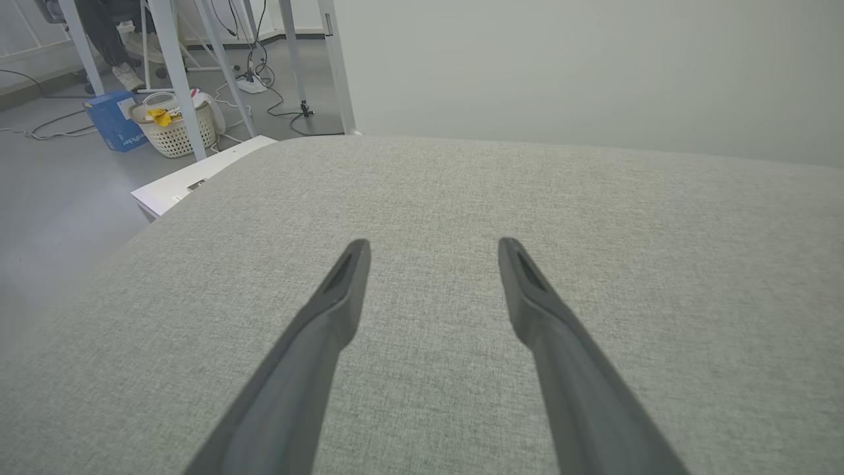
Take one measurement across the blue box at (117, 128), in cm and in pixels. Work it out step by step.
Physical size ≈ 18.8 cm
Edge pixels: (106, 94), (125, 151)
Apparent size = √((125 - 106)² + (151 - 94)²) = 60 px
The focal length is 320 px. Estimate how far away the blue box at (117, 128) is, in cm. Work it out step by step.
Depth = focal length × physical size / apparent size = 320 × 18.8 / 60 = 100.3 cm
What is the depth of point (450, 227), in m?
0.219
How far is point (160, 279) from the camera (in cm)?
20.3
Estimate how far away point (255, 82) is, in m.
1.514
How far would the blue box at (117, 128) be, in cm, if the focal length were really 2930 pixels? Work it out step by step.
Depth = focal length × physical size / apparent size = 2930 × 18.8 / 60 = 918.1 cm
